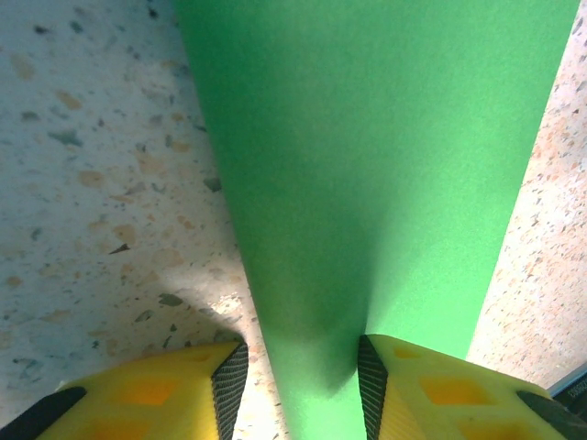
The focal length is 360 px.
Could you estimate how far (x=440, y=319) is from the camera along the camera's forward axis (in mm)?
128

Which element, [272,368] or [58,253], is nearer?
[58,253]

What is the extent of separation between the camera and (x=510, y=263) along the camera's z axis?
0.138 metres

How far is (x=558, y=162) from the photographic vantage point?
115mm

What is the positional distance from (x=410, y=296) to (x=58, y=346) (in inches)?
3.55

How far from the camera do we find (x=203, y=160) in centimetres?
6.0

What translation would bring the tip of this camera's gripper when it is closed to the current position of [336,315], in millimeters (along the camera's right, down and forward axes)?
(10, -9, 1)

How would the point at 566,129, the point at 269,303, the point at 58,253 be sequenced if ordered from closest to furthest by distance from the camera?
1. the point at 58,253
2. the point at 269,303
3. the point at 566,129

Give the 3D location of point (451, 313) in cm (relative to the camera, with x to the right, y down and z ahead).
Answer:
(5.8, 3.5, 13.1)

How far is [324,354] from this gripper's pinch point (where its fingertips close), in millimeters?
11

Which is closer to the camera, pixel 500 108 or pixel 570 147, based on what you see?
pixel 500 108

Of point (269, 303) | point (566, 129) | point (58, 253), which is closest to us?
point (58, 253)

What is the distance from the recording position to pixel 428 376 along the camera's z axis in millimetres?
68

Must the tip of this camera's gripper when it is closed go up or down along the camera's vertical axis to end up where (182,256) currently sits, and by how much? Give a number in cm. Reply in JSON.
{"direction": "up", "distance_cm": 2.7}

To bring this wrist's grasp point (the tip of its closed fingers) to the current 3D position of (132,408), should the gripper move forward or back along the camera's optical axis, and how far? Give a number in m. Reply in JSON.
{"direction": "back", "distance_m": 0.035}

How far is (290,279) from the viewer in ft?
0.265

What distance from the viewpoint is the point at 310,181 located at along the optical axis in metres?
0.070

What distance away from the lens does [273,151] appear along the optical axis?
6.4cm

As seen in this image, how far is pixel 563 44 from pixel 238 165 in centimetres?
8.5

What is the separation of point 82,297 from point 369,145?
0.061 meters

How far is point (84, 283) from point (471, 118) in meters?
0.088

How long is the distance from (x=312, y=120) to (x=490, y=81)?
45 millimetres

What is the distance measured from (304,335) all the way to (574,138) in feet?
0.344

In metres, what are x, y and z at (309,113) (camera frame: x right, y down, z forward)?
(0.003, -0.019, 0.063)

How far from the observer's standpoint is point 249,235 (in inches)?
2.79

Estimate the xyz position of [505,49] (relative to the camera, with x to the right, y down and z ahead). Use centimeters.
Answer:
(4.6, -3.7, 7.7)

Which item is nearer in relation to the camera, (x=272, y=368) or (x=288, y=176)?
(x=288, y=176)
